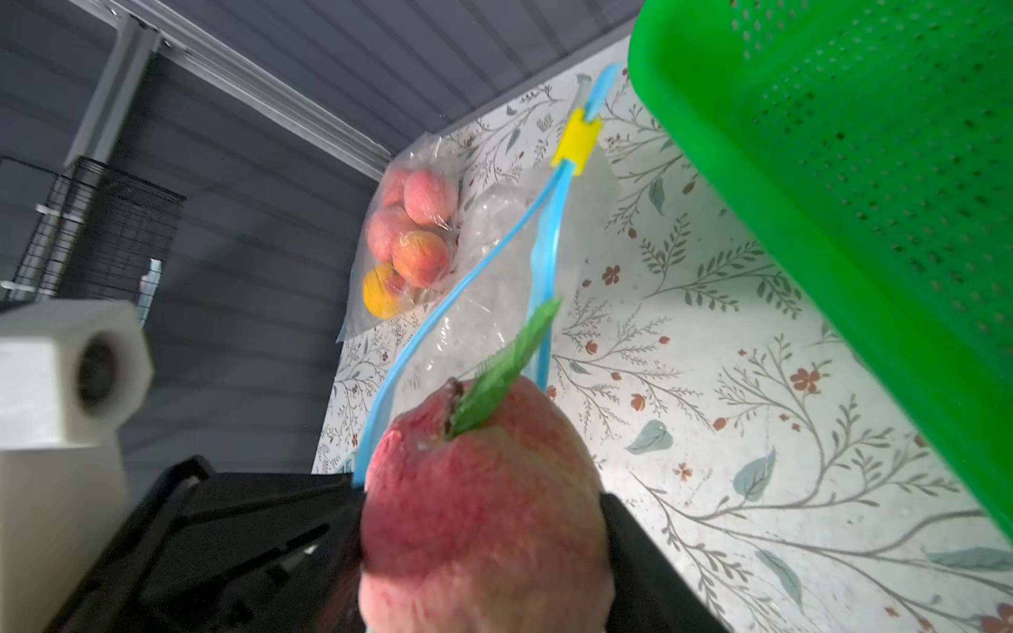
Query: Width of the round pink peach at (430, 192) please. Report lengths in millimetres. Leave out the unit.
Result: 68
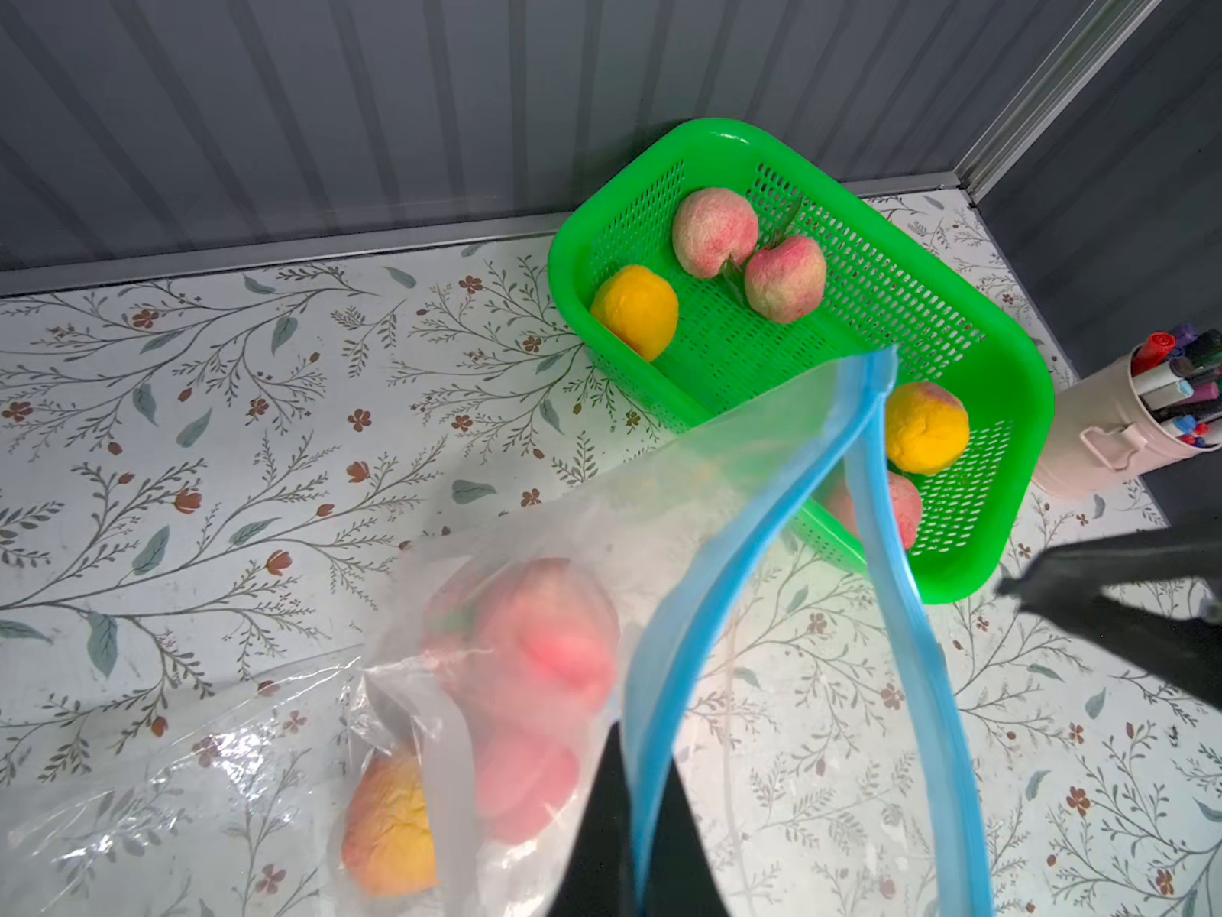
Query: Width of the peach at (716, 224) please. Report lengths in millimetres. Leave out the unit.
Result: 74
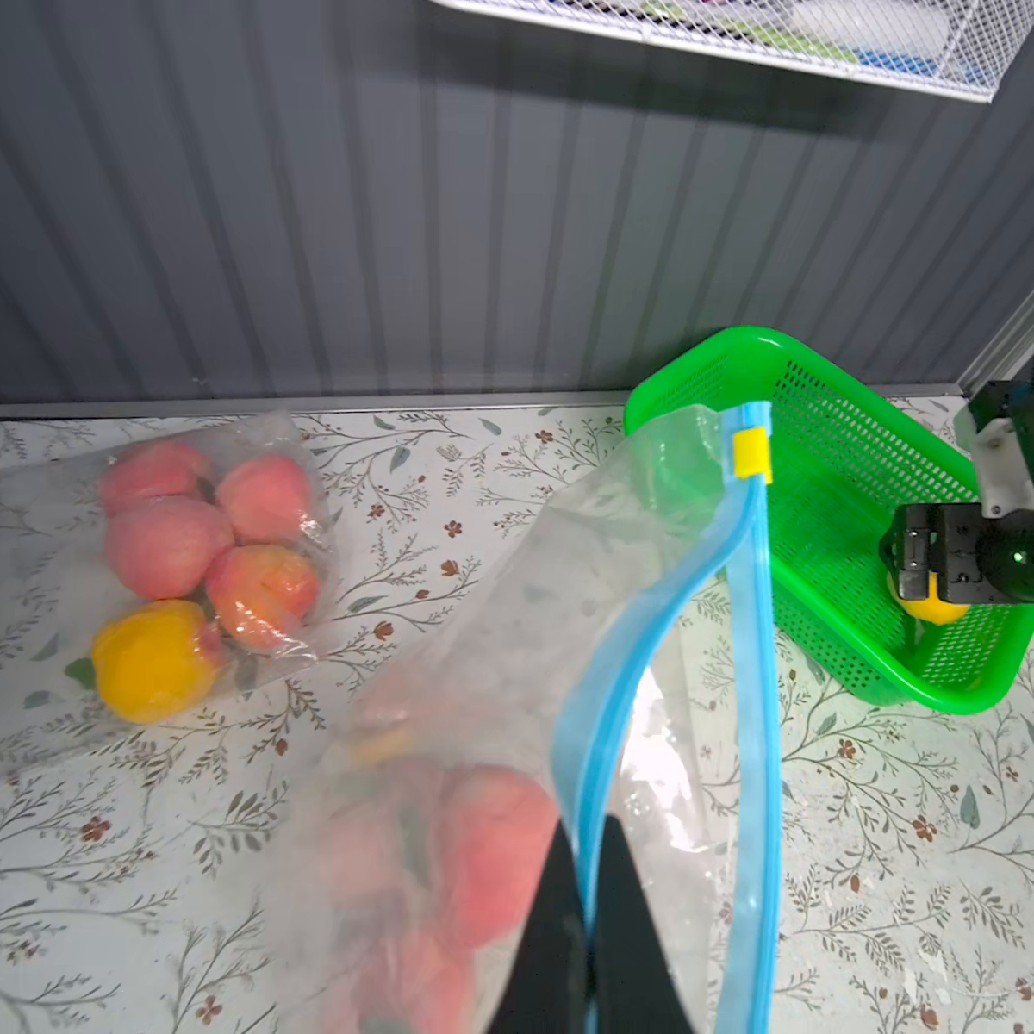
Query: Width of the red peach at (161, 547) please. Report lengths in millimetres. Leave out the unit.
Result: 69
